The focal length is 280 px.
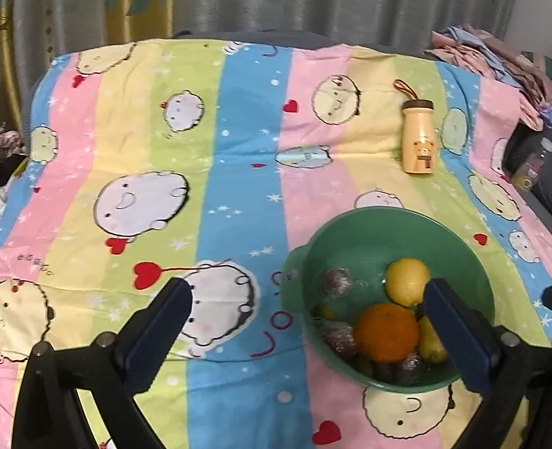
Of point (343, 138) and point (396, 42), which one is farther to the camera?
point (396, 42)

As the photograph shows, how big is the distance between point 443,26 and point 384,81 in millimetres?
749

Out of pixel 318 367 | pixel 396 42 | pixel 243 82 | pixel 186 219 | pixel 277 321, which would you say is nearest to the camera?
pixel 318 367

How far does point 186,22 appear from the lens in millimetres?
659

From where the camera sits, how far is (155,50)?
0.408 m

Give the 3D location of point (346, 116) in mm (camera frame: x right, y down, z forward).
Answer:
(126, -196, 465)

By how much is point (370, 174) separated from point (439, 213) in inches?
5.65

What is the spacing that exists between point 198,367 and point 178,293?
0.619ft

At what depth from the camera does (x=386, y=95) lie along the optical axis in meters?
0.458

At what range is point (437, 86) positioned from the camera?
0.462 meters

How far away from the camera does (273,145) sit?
19.51 inches

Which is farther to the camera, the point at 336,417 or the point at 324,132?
the point at 324,132

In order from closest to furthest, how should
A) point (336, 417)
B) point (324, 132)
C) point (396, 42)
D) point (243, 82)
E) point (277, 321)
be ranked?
point (336, 417)
point (277, 321)
point (243, 82)
point (324, 132)
point (396, 42)

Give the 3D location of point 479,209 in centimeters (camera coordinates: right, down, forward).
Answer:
(38.6, -2.2, 42.4)

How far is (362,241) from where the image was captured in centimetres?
31.3

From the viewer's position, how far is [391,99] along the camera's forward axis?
0.459 metres

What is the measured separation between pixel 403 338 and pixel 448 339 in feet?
0.529

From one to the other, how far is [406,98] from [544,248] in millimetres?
436

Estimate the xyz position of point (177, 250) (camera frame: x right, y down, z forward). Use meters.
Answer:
(-0.130, 0.035, 0.344)

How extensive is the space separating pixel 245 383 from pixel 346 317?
12.8cm

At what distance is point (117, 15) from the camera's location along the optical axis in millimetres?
563

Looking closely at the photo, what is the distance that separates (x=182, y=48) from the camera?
41.4 cm

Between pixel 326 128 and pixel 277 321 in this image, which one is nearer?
pixel 277 321
